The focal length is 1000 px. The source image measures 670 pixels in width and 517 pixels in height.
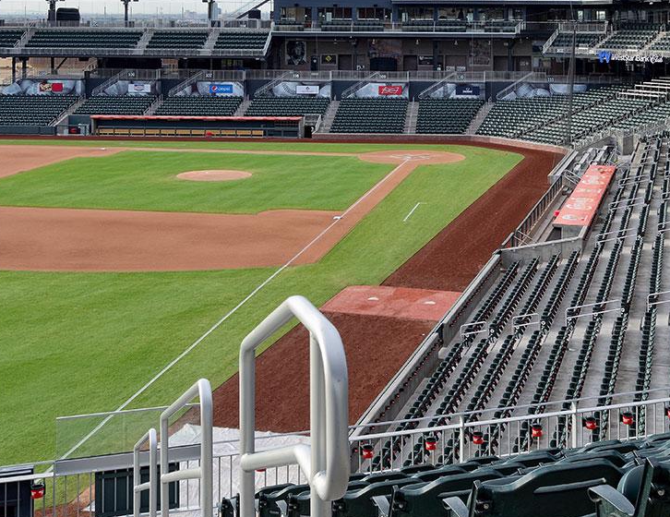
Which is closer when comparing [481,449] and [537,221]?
[481,449]

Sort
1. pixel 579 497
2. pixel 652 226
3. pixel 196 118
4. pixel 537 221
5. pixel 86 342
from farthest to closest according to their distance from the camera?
pixel 196 118, pixel 537 221, pixel 652 226, pixel 86 342, pixel 579 497

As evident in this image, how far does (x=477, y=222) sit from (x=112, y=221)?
1495cm

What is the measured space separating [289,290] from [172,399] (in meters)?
9.64

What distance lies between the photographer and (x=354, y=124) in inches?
3099

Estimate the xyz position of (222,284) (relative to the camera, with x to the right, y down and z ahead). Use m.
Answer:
(-3.35, 0.80, 30.68)

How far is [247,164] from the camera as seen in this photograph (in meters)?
60.3

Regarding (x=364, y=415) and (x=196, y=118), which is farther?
(x=196, y=118)

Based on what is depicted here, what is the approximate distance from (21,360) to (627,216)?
65.4ft

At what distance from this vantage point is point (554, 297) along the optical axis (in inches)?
961

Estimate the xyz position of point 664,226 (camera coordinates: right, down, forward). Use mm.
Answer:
(10102, -988, 30097)

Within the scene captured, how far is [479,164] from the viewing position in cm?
5926

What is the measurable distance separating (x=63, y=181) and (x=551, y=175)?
25.4 metres

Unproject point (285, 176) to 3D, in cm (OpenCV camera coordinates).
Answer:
(-261, -440, 5481)

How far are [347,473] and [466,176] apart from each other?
5155 centimetres

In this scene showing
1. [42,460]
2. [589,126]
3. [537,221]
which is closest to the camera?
[42,460]

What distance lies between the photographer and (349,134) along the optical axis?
77.2 meters

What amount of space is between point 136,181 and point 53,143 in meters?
22.0

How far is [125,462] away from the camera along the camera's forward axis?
632 inches

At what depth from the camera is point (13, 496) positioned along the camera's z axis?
47.0ft

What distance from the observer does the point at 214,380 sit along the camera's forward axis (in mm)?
21909

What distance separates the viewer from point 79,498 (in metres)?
16.4

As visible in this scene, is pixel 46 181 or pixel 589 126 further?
pixel 589 126
